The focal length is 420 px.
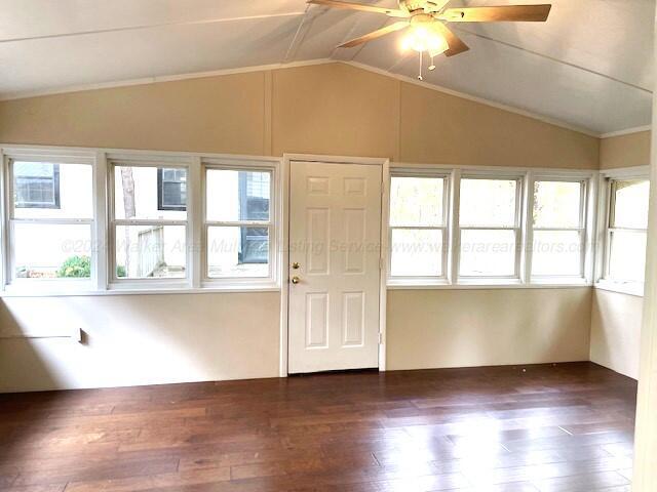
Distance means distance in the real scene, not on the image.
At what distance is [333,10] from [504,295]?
3.05 m

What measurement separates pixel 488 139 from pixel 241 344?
302cm

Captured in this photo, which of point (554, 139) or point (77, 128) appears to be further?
point (554, 139)

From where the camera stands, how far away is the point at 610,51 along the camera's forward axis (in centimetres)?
273

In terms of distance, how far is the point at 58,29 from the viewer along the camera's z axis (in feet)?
7.75

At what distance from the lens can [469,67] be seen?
11.2ft

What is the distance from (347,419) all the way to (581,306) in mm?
2909

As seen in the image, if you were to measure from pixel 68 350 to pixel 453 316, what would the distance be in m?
3.42

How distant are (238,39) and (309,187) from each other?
51.8 inches

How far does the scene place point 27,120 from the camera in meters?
3.26

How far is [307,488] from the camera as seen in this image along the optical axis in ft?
7.25

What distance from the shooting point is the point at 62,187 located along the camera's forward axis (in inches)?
135

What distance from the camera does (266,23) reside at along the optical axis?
2719 millimetres

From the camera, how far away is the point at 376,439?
8.95ft

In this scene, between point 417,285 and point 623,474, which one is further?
point 417,285

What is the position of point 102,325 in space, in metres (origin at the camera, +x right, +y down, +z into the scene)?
(-1.88, 0.66, 3.48)

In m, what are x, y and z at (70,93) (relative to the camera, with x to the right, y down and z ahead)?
(-2.04, -1.20, 3.31)

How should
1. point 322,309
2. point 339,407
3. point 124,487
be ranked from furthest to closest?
point 322,309 → point 339,407 → point 124,487

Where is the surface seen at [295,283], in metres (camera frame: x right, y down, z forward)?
(-0.30, 0.34, 3.79)

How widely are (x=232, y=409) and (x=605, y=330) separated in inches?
145

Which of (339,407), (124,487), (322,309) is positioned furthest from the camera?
(322,309)

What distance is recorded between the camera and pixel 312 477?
2307 mm

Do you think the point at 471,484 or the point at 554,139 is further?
the point at 554,139
